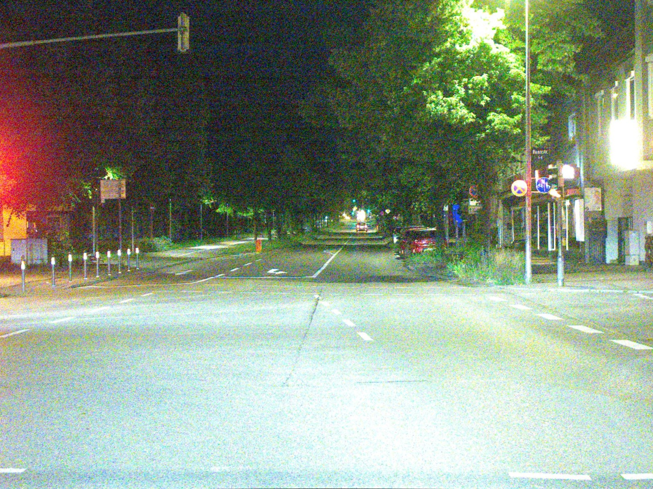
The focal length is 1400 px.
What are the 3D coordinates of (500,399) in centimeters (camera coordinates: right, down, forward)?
(154, 136, 1239)

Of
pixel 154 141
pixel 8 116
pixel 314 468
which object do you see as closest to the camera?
pixel 314 468

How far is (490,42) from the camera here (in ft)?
125

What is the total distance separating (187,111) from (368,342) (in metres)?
54.6

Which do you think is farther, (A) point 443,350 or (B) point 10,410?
(A) point 443,350

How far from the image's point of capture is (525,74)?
39049 mm

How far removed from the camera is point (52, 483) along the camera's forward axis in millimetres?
8139

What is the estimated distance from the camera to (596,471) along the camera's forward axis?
8.81 meters

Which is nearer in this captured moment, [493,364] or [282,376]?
[282,376]

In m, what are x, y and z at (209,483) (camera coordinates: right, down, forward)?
(-0.69, 1.39, 8.20)

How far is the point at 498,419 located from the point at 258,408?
1987 millimetres

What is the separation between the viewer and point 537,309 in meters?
26.9

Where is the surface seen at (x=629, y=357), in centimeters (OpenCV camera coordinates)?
(358, 133, 1657)

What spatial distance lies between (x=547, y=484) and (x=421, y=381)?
5.43 metres

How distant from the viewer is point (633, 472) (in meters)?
8.81

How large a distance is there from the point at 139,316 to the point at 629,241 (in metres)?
31.6

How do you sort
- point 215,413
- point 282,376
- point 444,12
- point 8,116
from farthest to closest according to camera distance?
point 8,116 > point 444,12 > point 282,376 > point 215,413

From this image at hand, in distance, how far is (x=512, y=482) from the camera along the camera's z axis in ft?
27.1

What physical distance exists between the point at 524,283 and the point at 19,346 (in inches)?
845

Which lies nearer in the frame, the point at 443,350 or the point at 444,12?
the point at 443,350

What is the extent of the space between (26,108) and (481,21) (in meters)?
26.2

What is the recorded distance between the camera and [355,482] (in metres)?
8.28

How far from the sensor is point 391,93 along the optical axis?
4304cm
